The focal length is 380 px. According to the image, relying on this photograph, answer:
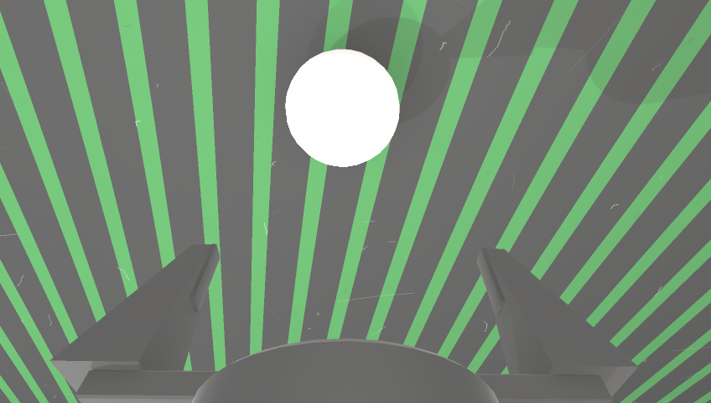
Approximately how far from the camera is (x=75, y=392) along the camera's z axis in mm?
438

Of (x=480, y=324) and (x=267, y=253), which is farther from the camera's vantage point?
(x=480, y=324)

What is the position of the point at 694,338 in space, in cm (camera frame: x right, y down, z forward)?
(30.0, 12.1, 33.5)

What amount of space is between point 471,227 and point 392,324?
12.5 cm

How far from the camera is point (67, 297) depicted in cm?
33.4

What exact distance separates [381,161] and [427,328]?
179 millimetres

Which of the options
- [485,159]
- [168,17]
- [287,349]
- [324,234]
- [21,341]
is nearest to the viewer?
[287,349]

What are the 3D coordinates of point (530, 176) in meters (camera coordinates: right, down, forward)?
(0.112, -0.016, 0.243)

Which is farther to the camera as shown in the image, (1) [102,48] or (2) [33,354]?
(2) [33,354]

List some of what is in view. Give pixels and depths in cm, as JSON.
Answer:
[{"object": "ball", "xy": [342, 107], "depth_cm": 16.3}]

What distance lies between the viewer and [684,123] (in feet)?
0.71

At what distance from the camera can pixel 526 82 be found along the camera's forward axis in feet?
0.68

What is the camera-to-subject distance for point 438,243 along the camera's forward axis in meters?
0.28

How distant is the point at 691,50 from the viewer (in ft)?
0.64

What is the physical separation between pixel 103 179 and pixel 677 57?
1.142 feet

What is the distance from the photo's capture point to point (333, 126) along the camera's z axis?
0.544 ft

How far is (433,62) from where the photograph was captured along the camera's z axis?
20.3cm

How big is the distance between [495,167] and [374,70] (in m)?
0.11
